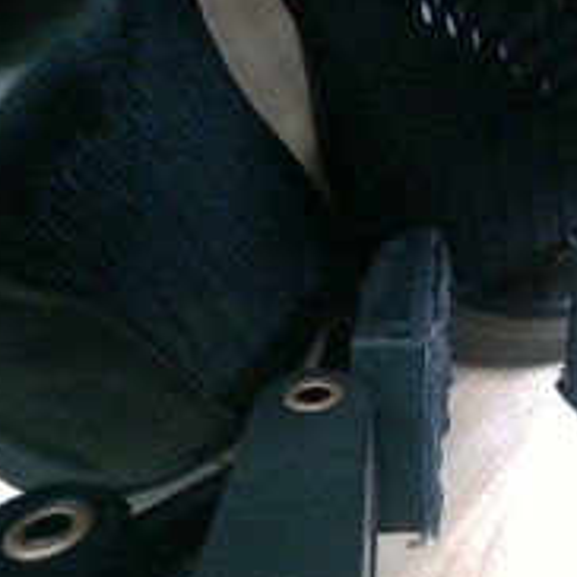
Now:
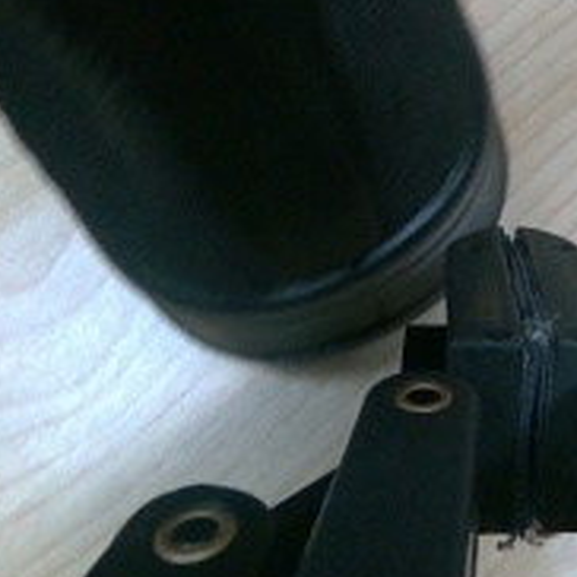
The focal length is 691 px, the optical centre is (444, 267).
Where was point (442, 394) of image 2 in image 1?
on the gripper
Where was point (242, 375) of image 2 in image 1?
hidden
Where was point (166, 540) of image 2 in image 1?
on the gripper
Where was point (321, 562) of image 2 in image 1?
on the gripper
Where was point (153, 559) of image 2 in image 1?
on the gripper
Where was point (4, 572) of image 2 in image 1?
out of view
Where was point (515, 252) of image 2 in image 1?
on the gripper
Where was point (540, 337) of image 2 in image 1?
on the gripper
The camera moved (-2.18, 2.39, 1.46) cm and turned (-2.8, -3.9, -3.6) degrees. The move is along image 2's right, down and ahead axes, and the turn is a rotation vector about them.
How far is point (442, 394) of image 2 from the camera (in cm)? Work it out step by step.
In image 1: it moves with the camera, so can't triangulate
Depth ≈ 7.6 cm
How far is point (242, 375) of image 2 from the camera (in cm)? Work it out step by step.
In image 1: hidden, so can't triangulate
Depth ≈ 14.4 cm
